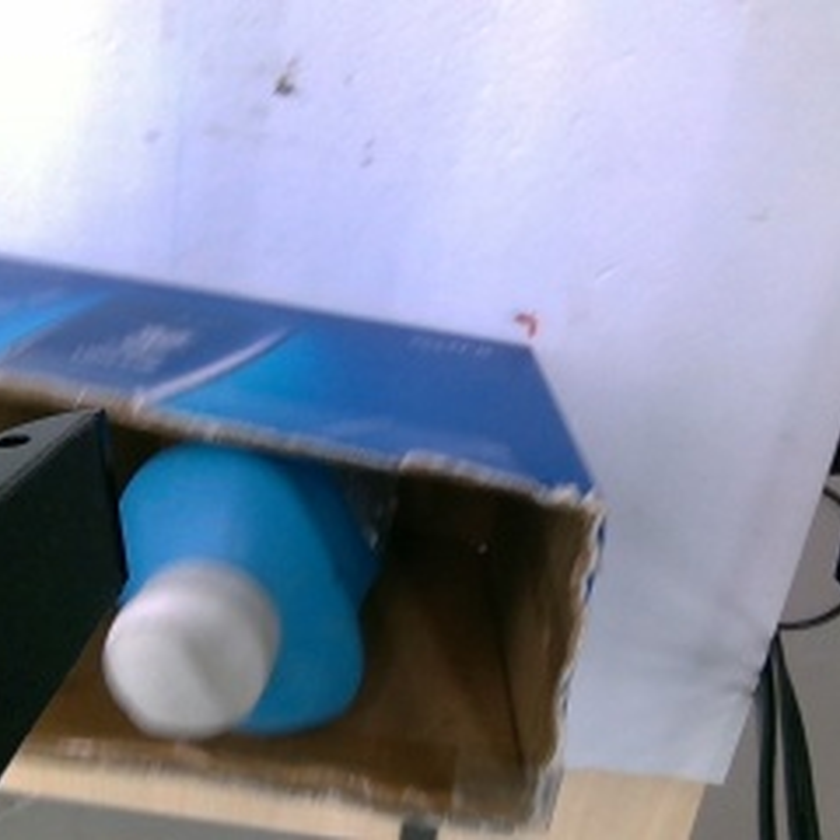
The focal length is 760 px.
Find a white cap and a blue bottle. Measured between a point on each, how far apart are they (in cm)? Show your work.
White cap: at (194, 652), depth: about 14.7 cm
Blue bottle: at (250, 579), depth: about 16.1 cm
Offset in the image plane: about 1.4 cm
Depth offset = 16.1 - 14.7 = 1.4 cm
Straight-line distance = sqrt(offset in the image plane^2 + depth offset^2) = sqrt(1.4^2 + 1.4^2) = 2.0 cm
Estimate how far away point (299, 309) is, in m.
0.32
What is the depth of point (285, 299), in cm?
32.2
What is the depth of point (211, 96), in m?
0.30
